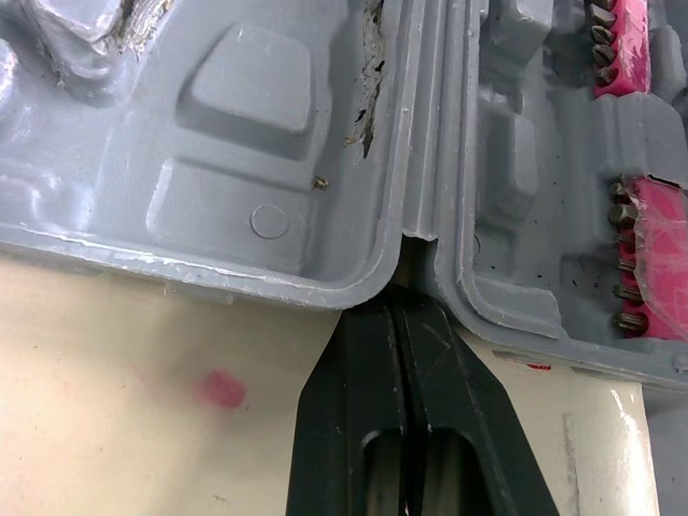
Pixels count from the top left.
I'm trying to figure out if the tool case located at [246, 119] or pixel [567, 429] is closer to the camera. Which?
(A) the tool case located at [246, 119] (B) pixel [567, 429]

A

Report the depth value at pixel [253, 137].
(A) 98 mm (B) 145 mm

A

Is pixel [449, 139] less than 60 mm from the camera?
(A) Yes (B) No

B

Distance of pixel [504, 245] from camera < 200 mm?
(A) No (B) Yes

B

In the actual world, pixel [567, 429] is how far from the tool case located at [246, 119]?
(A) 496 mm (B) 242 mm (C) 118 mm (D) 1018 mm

C

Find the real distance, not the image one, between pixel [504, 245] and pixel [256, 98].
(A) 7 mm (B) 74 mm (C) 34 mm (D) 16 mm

B

